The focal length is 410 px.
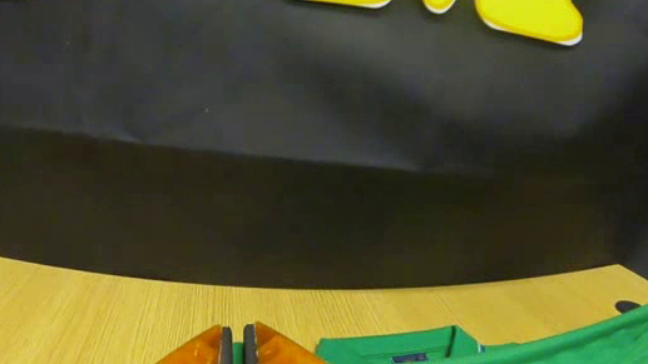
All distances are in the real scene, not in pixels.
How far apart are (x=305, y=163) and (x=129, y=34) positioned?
7.62 inches

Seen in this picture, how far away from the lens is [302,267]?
0.400 metres

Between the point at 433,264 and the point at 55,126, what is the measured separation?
0.418m

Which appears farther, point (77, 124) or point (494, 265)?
point (494, 265)

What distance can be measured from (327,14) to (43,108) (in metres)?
0.260

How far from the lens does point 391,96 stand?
34.2 centimetres

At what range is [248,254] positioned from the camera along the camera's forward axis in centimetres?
38.0

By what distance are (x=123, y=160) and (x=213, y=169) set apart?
3.14 inches

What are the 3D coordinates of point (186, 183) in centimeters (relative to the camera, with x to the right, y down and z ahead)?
(-11.9, 0.3, 33.4)

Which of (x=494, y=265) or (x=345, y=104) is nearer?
(x=345, y=104)

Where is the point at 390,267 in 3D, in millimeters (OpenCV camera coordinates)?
(75, 105, 427)

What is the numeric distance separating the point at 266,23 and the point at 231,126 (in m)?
0.102

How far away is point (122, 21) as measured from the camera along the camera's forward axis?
263mm

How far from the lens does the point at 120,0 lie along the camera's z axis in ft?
0.841

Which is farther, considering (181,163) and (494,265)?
(494,265)

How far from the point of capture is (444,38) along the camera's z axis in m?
0.337

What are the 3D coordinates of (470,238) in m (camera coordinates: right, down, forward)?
(0.171, 0.075, 0.439)

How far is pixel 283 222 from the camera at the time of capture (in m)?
0.373

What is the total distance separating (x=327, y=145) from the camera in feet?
1.140

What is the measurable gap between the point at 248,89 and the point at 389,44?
0.130m

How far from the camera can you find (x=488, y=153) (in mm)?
394
